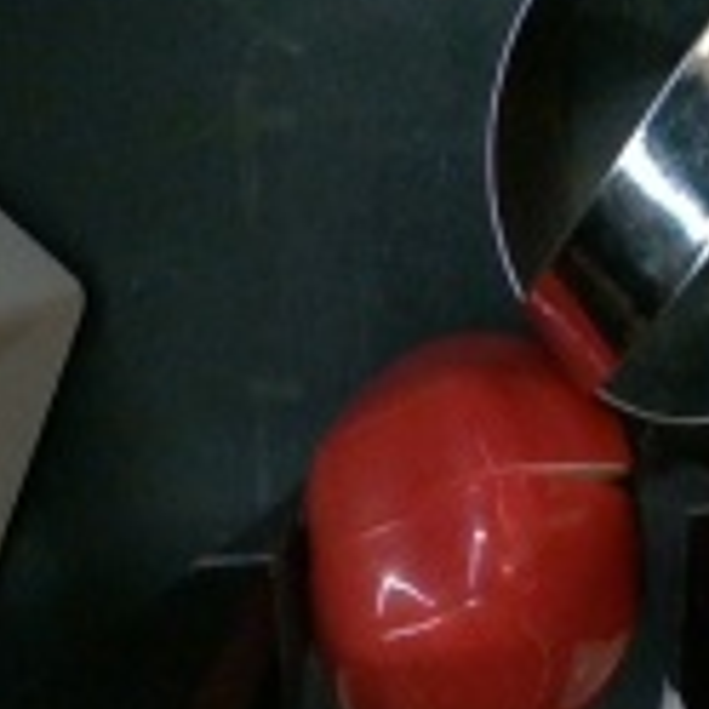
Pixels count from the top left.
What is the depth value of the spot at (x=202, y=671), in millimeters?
92 millimeters
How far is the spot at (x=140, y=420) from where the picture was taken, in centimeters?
18.6 centimeters
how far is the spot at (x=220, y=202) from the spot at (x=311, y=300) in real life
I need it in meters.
0.023 meters
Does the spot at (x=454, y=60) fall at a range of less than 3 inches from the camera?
no
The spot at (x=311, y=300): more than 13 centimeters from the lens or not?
yes
